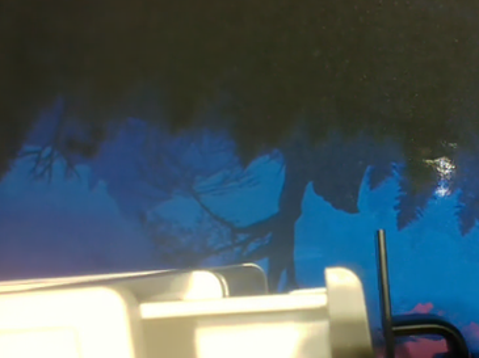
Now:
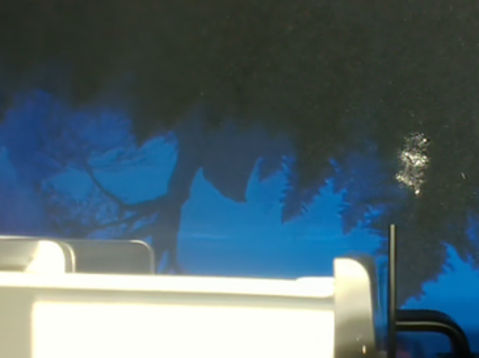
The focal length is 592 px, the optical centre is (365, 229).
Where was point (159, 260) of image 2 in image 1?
[277, 280]
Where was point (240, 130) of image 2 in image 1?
[346, 140]
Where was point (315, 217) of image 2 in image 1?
[432, 220]
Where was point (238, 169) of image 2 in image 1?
[348, 180]
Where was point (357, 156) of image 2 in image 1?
[468, 155]
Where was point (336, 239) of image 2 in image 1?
[456, 241]
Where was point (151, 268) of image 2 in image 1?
[266, 289]
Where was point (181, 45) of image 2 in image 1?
[277, 60]
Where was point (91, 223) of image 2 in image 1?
[202, 250]
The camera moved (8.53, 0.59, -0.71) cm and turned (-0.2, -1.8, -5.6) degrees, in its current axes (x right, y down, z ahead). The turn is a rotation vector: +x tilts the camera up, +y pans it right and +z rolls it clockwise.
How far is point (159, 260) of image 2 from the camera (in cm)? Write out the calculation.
In image 1: (277, 280)
Lens distortion: small
Corrected for the turn = (277, 280) rotated by (0.2, 1.8, 5.6) degrees = (291, 270)
Disparity in x = 291 - 159 = 132 px
Pixels from centre = 291 - 365 = -74 px
Depth = (focal length × move right - pixels from centre × move ahead) / disparity = (592 × 8.53 - (-74) × (-0.71)) / 132 = (5049.76 - 52.54) / 132 = 4997.22 / 132 = 37.9 cm
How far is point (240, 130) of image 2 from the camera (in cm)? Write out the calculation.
In image 1: (346, 140)
Lens distortion: small
Corrected for the turn = (346, 140) rotated by (0.2, 1.8, 5.6) degrees = (373, 137)
Disparity in x = 373 - 240 = 133 px
Pixels from centre = 373 - 365 = 8 px
Depth = (focal length × move right - pixels from centre × move ahead) / disparity = (592 × 8.53 - 8 × (-0.71)) / 133 = (5049.76 - (-5.68)) / 133 = 5055.44 / 133 = 38.0 cm
